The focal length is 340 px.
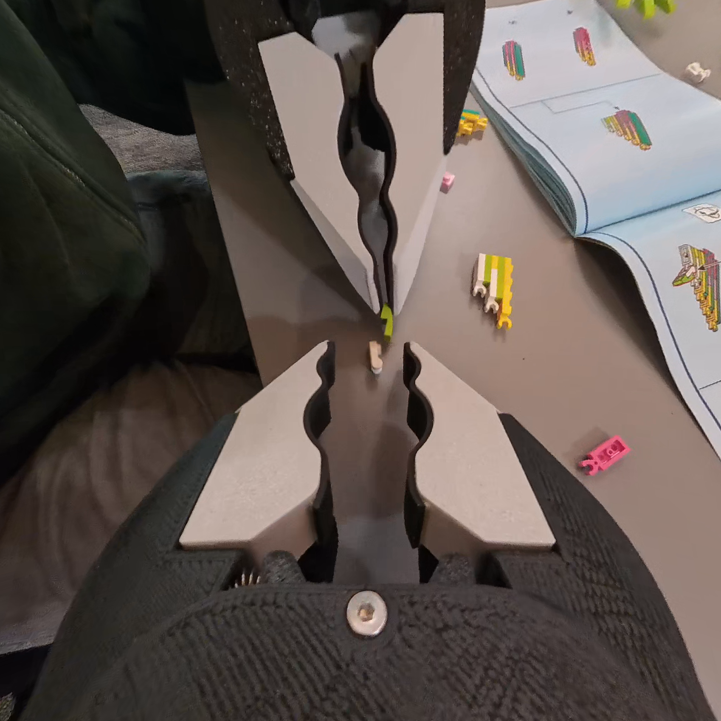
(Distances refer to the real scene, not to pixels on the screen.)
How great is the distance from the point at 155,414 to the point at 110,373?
0.064m

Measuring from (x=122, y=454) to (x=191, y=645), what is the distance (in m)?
0.224

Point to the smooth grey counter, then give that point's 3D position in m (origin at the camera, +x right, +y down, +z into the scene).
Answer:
[506, 372], at (0.069, 0.006, 0.158)

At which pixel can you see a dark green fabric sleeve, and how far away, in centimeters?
(51, 189), 19.2 centimeters

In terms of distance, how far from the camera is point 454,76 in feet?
0.403

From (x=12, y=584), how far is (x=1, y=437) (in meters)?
0.091

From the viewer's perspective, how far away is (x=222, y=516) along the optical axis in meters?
0.068

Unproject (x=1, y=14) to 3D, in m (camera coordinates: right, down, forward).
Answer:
(-0.176, -0.169, 0.182)

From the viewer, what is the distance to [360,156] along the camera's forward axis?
20.8 cm

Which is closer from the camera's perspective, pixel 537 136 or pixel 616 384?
pixel 616 384

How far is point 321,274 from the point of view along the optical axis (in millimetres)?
178

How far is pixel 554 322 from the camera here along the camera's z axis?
0.168 metres

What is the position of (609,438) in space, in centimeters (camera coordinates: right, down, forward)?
(10.7, 3.4, 14.2)

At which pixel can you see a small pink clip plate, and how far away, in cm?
(605, 454), 14.1 cm

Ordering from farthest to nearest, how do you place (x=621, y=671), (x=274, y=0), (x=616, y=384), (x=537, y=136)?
(x=537, y=136)
(x=616, y=384)
(x=274, y=0)
(x=621, y=671)

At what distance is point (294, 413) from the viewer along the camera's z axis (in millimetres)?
95

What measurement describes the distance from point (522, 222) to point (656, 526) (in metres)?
0.158

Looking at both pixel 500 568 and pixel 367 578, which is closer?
pixel 500 568

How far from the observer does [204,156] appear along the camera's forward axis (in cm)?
20.7

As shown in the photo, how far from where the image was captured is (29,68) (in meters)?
0.198

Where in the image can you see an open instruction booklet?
(624, 144)
